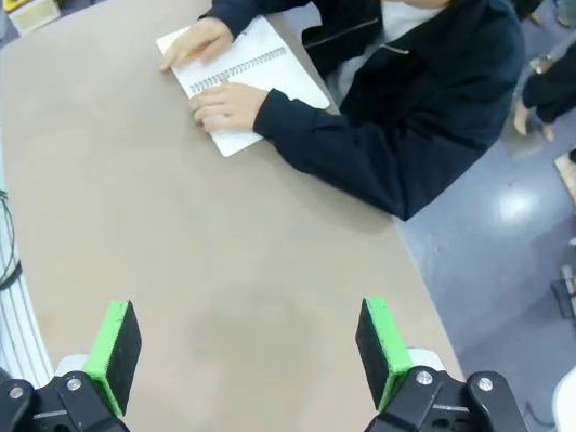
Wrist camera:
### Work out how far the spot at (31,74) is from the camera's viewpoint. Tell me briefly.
The depth at the spot at (31,74) is 624 mm.

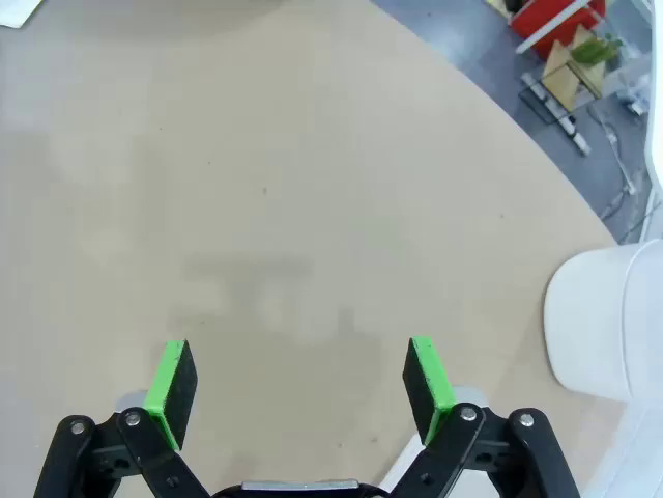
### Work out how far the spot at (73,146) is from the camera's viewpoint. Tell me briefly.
The depth at the spot at (73,146) is 219 mm.

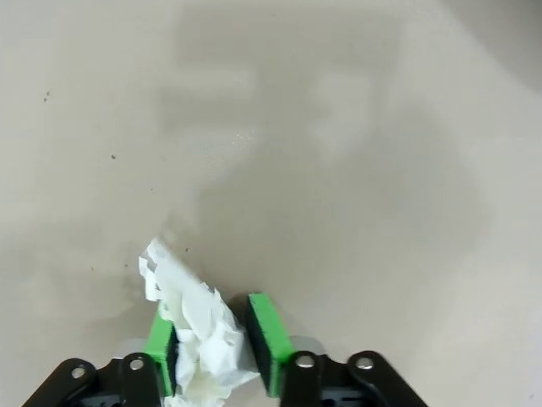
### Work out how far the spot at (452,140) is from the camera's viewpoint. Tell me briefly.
The depth at the spot at (452,140) is 130 mm.

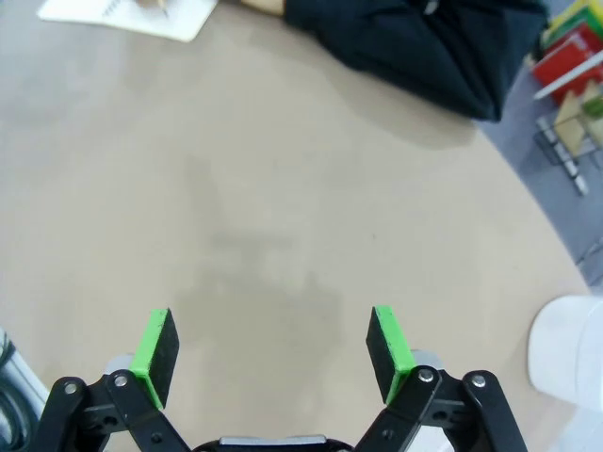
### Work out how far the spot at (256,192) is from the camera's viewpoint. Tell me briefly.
The depth at the spot at (256,192) is 339 mm.

